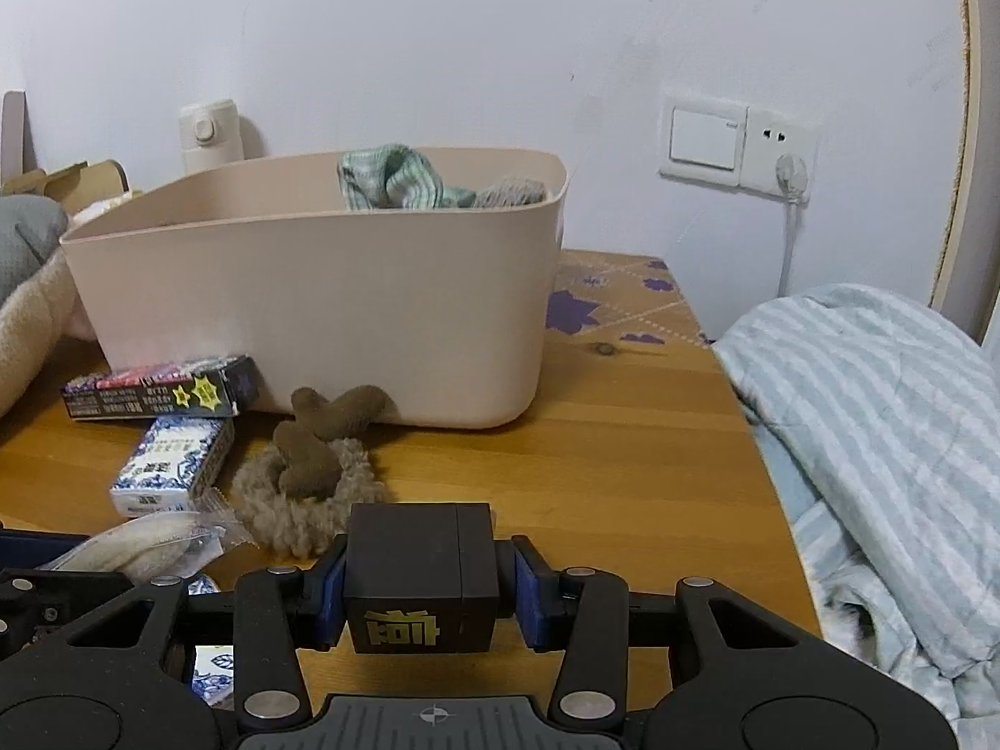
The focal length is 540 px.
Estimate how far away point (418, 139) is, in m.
0.475
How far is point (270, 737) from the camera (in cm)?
5.1
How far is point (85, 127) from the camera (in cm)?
49.7
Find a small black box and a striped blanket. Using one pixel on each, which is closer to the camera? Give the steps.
Small black box: pixel (418, 589), depth ≈ 11.3 cm
Striped blanket: pixel (880, 453), depth ≈ 24.0 cm
Depths: 11.3 < 24.0
Answer: small black box
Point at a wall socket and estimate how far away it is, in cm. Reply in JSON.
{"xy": [737, 146], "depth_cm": 40.5}
